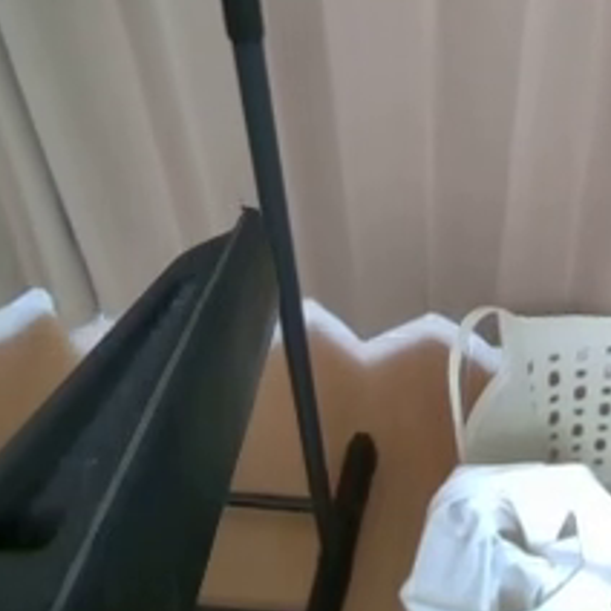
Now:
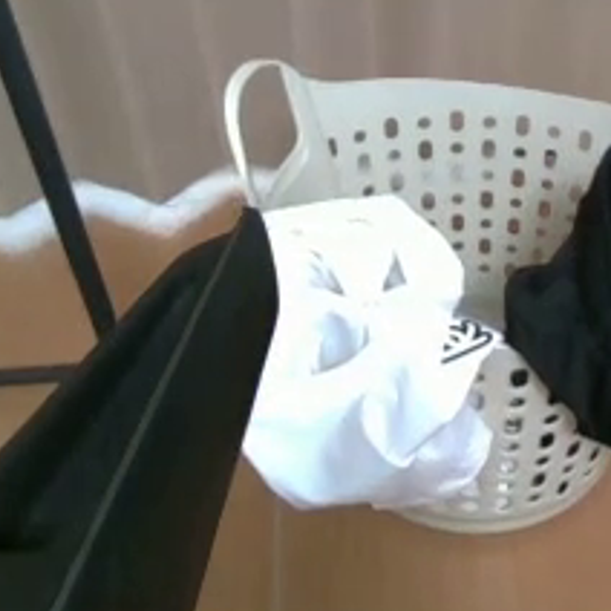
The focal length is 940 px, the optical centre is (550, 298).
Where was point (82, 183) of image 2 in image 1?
[310, 301]
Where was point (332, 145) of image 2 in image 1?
[530, 366]
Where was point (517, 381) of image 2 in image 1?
out of view
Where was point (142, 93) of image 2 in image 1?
[373, 255]
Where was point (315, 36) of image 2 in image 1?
[527, 226]
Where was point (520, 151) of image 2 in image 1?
out of view
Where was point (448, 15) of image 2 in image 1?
out of view
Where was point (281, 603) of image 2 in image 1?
out of view
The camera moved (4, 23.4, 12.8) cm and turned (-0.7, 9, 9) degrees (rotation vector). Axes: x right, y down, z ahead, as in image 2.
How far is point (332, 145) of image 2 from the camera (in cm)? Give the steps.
Match in image 1: (530, 366)
Lens distortion: small
With the camera's turn undone = (530, 366) rotated by (0.7, -9, -9) degrees = (391, 369)
Shift in y = 369 - 145 = 224 px
Pixels from centre = 369 - 298 = 71 px
Depth = (focal length · move down - pixels from centre · move ahead) / shift = (940 · 23.4 - 71 · 12.8) / 224 = (21996 - 908.8) / 224 = 21087.2 / 224 = 94.1 cm
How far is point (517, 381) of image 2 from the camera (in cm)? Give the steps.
Match in image 1: out of view, so can't triangulate
Estimated depth ≈ 74.7 cm
